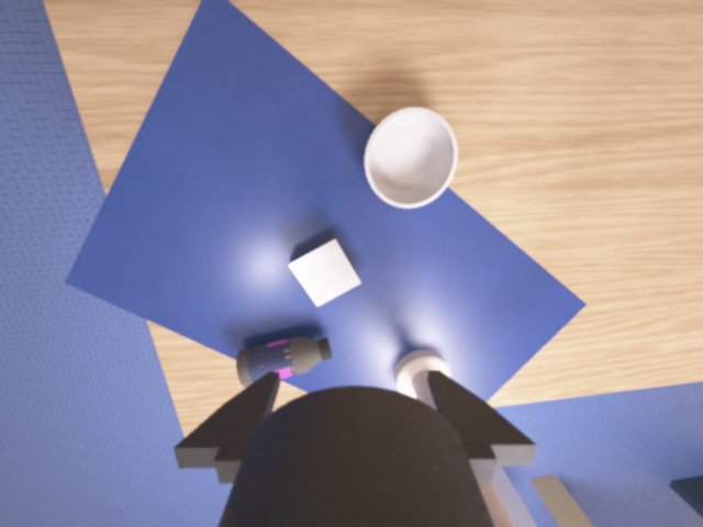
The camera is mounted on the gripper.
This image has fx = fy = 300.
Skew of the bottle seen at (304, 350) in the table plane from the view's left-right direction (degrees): 11
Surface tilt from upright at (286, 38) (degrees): 90
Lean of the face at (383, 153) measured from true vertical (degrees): 90
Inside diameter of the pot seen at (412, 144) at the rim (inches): 3.8
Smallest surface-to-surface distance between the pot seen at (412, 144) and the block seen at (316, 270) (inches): 2.8
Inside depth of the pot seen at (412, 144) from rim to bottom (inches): 1.4
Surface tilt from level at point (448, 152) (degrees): 80
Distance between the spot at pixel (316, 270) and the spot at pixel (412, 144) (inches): 7.5
